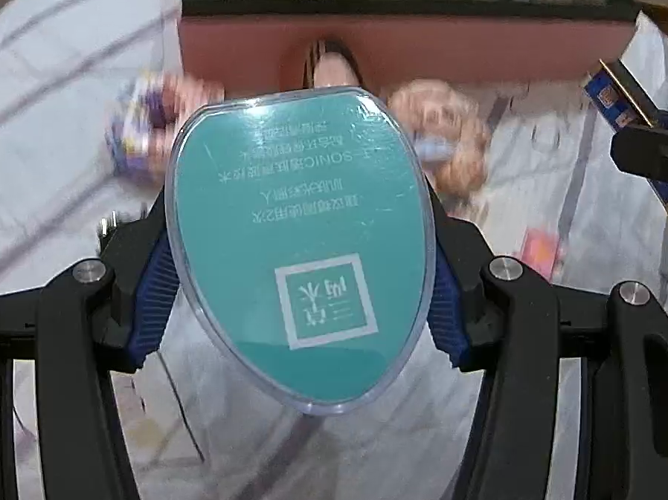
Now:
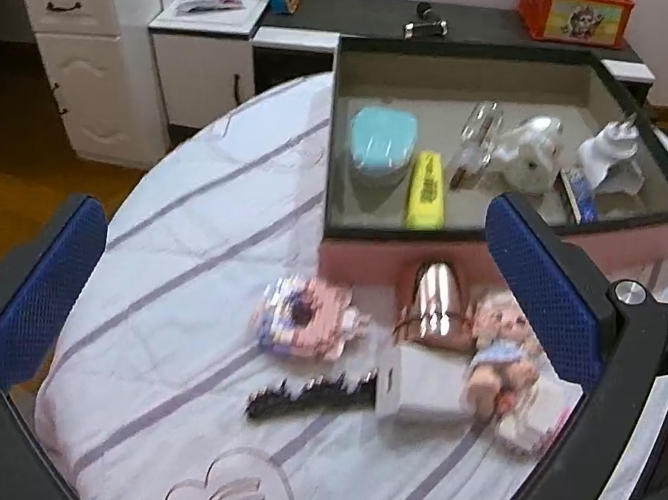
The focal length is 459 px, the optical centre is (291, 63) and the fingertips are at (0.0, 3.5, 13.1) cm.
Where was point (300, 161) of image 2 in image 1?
out of view
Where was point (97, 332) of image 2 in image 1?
out of view
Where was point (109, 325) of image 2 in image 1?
out of view
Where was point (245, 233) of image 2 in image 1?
[101, 44]
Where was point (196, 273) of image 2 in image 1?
[45, 94]
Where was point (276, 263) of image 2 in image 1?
[136, 72]
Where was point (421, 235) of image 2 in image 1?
[307, 6]
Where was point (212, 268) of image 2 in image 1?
[63, 87]
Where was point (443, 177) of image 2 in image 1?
out of view
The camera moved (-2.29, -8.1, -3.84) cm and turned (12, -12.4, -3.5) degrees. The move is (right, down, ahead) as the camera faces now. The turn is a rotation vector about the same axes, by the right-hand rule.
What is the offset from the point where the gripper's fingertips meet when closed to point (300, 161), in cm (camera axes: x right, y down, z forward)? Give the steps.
Same point in image 1: out of view, so can't triangulate
Depth ≈ 37.7 cm
Right of the camera ≈ 0.7 cm
Down from the camera ≈ 8.2 cm
From the fingertips = (right, down, depth) - fingertips = (0.7, 8.2, 37.7) - (0.0, 3.5, 13.1) = (0.7, 4.7, 24.6) cm
Is that point where the fingertips would close? no
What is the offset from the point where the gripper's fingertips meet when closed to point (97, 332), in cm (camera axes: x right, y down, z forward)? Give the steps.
Same point in image 1: out of view, so can't triangulate
Depth ≈ 23.1 cm
Right of the camera ≈ -12.1 cm
Down from the camera ≈ 16.8 cm
From the fingertips = (right, down, depth) - fingertips = (-12.1, 16.8, 23.1) - (0.0, 3.5, 13.1) = (-12.1, 13.3, 10.0) cm
Is that point where the fingertips would close? no
